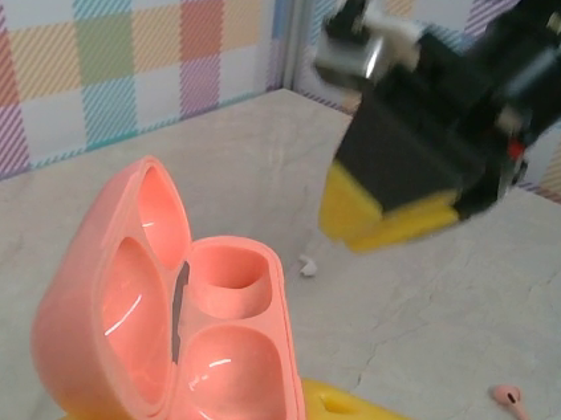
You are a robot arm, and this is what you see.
1. What's the depth of the surface at (480, 135) in this frame? Report lengths in inches.
9.7 inches.
2. Which one's nearer, the surface at (336, 60) or the surface at (256, 195)?
The surface at (336, 60).
3. Judge whether the surface at (108, 7) lies more than 11 inches away from the camera. (yes/no)
Yes.
4. Work out whether the surface at (196, 207) or the surface at (161, 142) is the more distant one.
The surface at (161, 142).
5. Find the real distance, not the image one, between the surface at (336, 60) and the surface at (214, 58). Report lengths in inches.
23.5 inches.
